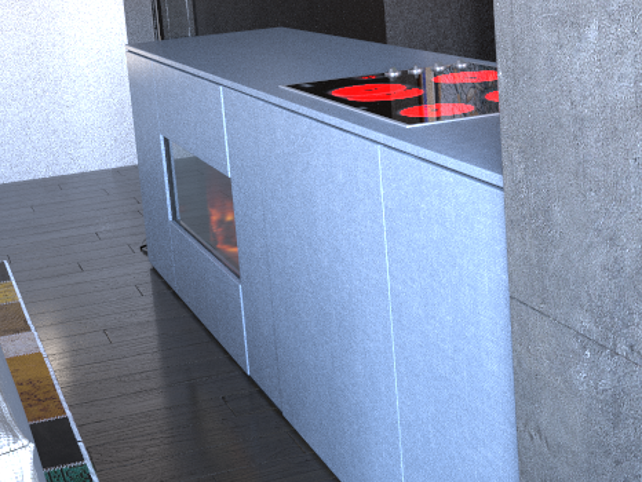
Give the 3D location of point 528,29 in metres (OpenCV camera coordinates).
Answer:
(0.27, -0.27, 1.57)

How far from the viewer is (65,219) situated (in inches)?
217

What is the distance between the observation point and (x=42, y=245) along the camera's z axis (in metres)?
5.07

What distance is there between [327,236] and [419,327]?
1.51 ft

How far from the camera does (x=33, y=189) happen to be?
246 inches

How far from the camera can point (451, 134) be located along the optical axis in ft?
6.85

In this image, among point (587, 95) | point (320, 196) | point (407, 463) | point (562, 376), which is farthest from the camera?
point (320, 196)

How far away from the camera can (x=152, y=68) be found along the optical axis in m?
4.01

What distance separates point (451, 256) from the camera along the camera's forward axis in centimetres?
195

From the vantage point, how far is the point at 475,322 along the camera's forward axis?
74.8 inches

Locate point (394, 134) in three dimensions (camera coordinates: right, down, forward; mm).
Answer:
(129, -187, 2133)

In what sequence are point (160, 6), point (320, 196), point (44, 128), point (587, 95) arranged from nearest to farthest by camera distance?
point (587, 95)
point (320, 196)
point (160, 6)
point (44, 128)

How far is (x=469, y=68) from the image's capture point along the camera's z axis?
291 centimetres

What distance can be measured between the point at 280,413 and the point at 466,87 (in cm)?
103

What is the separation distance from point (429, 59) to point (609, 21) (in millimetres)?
1800

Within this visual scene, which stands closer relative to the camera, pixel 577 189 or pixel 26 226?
pixel 577 189

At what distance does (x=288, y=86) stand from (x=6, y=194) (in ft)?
12.0

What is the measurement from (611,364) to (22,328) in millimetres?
2793

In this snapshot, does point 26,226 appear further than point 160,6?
Yes

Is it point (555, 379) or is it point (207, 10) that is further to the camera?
point (207, 10)

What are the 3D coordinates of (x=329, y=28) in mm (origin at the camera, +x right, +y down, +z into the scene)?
(59, -1392, 7917)

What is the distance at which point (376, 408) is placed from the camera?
7.90 feet

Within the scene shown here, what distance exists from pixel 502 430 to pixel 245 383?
5.16ft
